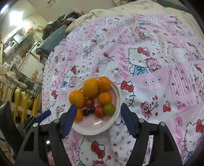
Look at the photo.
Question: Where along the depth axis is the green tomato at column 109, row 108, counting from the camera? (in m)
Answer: Close to 0.198 meters.

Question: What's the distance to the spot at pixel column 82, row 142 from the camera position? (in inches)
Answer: Approximately 8.0 inches.

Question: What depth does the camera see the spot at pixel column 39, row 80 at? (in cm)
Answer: Maybe 160.0 centimeters.

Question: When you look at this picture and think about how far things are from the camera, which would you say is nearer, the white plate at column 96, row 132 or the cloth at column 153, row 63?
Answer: It looks like the white plate is nearer.

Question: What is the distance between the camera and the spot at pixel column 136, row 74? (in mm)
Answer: The spot at pixel column 136, row 74 sits about 226 millimeters away.

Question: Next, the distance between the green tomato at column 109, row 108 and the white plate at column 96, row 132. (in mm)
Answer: Looks like 73 millimeters.

